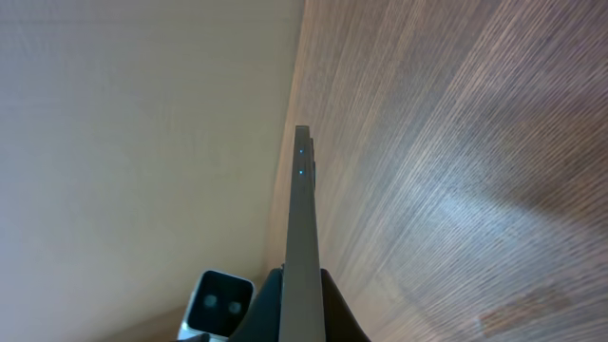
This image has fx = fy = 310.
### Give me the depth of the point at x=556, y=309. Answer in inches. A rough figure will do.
~8 in

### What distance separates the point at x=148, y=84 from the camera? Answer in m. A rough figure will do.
~0.37 m

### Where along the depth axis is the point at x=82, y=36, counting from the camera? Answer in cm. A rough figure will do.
~31 cm

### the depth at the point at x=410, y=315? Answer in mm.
~342 mm

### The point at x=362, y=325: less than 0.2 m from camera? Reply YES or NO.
NO

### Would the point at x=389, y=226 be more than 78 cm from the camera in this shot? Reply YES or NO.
NO

